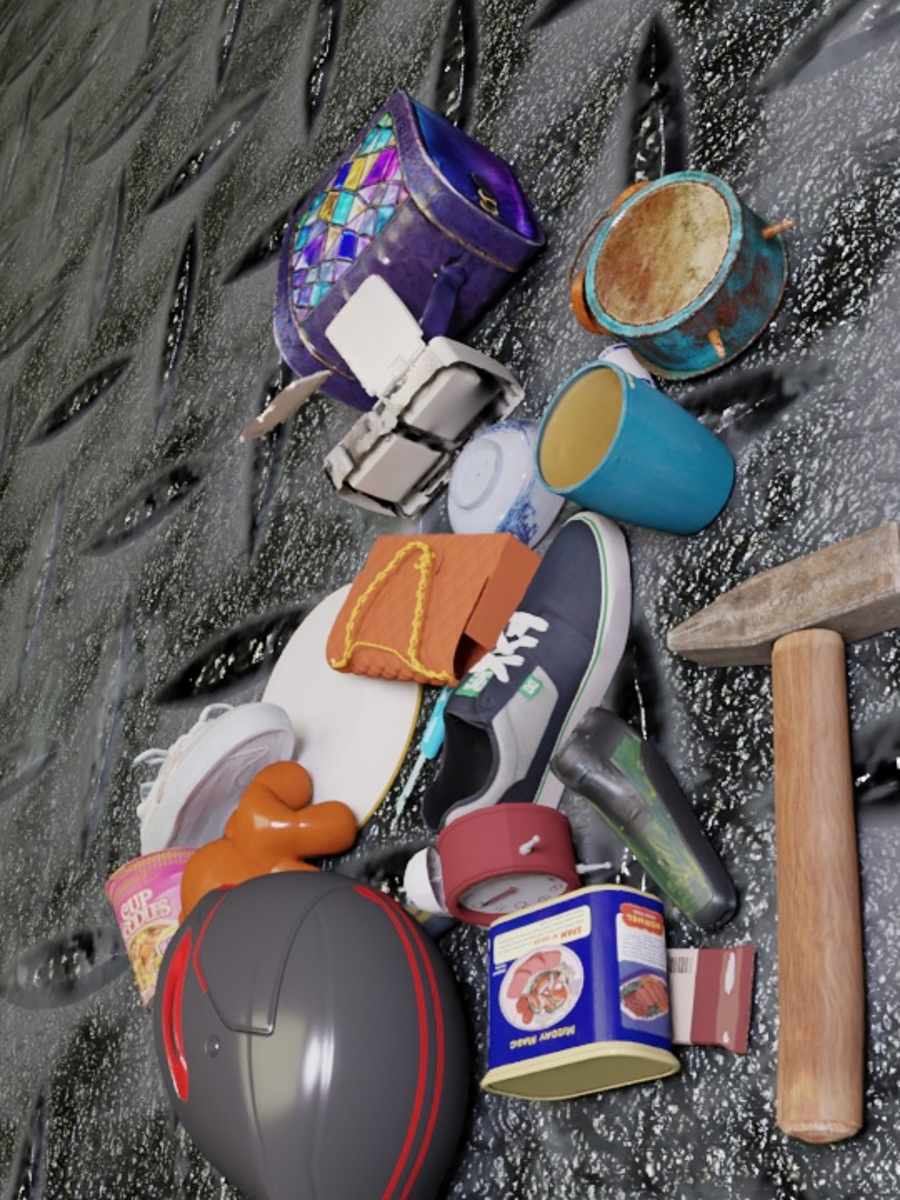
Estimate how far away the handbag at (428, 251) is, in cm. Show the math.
Opposite edges: (485, 147), (295, 376)
True span across the line of sight ≈ 24.0 cm
Span in pixels = sqrt((485 - 295)^2 + (376 - 147)^2) = 298 px
Focal length ≈ 1530 px
Distance from the camera = focal length * true span / span in pixels = 1530 * 24.0 / 298 = 123.2 cm
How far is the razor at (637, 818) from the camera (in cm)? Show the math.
Opposite edges: (574, 727), (737, 909)
True span across the line of sight ≈ 13.8 cm
Span in pixels = sqrt((737 - 574)^2 + (909 - 727)^2) = 244 px
Distance from the camera = focal length * true span / span in pixels = 1530 * 13.8 / 244 = 86.5 cm
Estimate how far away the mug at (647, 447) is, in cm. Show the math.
Opposite edges: (546, 409), (727, 500)
True span across the line of sight ≈ 12.5 cm
Span in pixels = sqrt((727 - 546)^2 + (500 - 409)^2) = 203 px
Distance from the camera = focal length * true span / span in pixels = 1530 * 12.5 / 203 = 94.2 cm
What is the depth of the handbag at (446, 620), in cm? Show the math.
Opposite edges: (328, 663), (539, 556)
True span across the line of sight ≈ 16.8 cm
Span in pixels = sqrt((539 - 328)^2 + (663 - 556)^2) = 237 px
Distance from the camera = focal length * true span / span in pixels = 1530 * 16.8 / 237 = 108.5 cm
